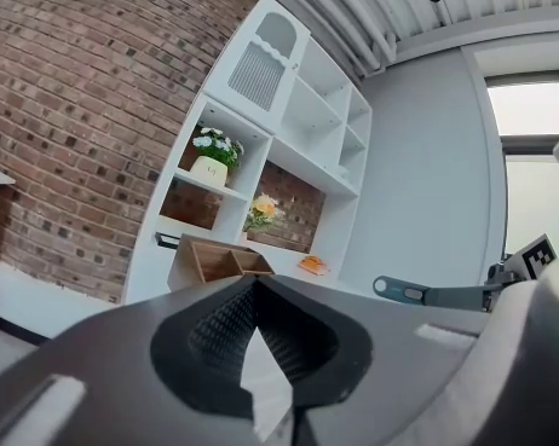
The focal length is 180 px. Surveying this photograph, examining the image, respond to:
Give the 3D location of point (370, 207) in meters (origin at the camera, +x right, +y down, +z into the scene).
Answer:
(0.699, -0.102, 1.346)

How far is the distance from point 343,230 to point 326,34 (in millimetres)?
1636

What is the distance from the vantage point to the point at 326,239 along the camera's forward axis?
1177mm

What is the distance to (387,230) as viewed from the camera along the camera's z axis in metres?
1.227

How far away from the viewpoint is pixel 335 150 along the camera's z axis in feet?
2.925

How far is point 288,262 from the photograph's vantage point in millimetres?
1092

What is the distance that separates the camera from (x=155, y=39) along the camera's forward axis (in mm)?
450

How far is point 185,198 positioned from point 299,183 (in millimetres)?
723

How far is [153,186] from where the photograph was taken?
2.138 ft

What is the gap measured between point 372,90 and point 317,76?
1.016 metres

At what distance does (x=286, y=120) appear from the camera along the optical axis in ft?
2.994

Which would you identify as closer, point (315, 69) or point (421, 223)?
point (315, 69)

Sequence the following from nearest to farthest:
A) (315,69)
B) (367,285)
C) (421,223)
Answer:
1. (315,69)
2. (421,223)
3. (367,285)

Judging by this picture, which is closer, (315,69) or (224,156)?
(224,156)

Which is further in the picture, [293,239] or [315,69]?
[293,239]

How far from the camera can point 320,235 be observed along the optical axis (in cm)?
121.8

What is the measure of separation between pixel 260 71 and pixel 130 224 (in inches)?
31.96

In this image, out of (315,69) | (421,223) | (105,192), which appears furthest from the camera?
(421,223)

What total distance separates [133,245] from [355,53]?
6.997 ft

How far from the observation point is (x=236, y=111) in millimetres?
506

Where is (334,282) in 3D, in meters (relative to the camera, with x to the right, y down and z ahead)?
(0.310, 0.337, 1.029)

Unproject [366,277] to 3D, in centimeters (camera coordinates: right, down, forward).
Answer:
(61.1, 39.7, 126.7)

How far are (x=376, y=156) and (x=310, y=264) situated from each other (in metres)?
1.035
